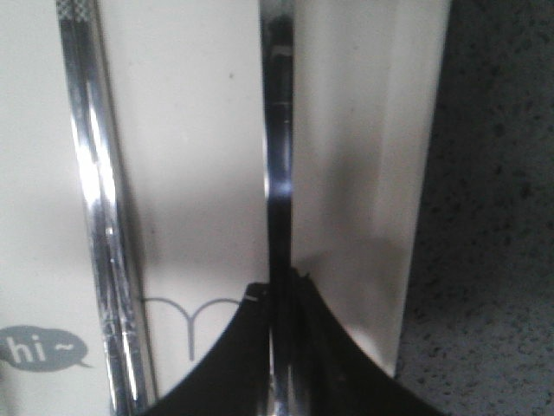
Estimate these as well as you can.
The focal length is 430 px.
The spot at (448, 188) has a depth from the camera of 12 cm.
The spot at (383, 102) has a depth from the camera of 11 cm.
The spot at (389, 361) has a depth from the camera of 14 cm.
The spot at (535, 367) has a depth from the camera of 14 cm.
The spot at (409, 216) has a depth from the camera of 13 cm.
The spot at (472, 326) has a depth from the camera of 14 cm.
